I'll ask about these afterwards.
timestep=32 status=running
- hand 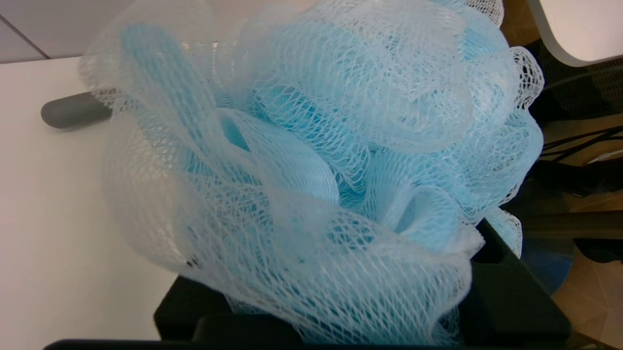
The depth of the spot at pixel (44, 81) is twenty-eight centimetres.
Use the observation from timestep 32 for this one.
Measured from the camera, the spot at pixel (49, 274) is twenty-six centimetres away.
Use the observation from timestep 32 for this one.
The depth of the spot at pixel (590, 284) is one hundred eighteen centimetres.
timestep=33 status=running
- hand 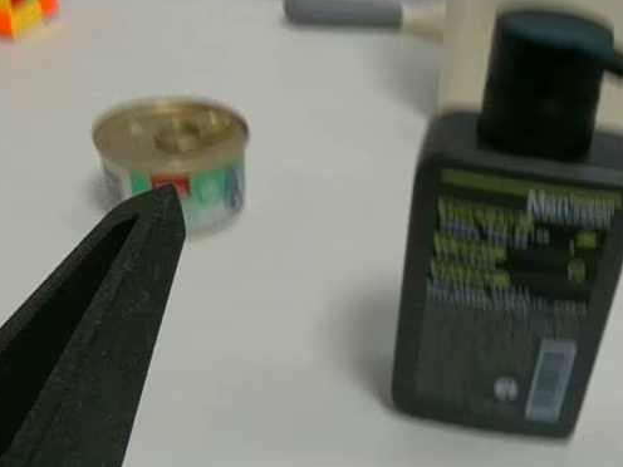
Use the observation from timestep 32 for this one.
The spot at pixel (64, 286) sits twenty-six centimetres from the camera.
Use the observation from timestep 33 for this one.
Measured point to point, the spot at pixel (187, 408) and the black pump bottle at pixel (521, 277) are twelve centimetres apart.
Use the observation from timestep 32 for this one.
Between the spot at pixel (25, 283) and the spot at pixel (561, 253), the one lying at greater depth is the spot at pixel (561, 253).
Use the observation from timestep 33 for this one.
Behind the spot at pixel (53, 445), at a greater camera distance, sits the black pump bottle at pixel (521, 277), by fifteen centimetres.
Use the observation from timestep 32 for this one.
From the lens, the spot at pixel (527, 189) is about one hundred fifteen centimetres away.
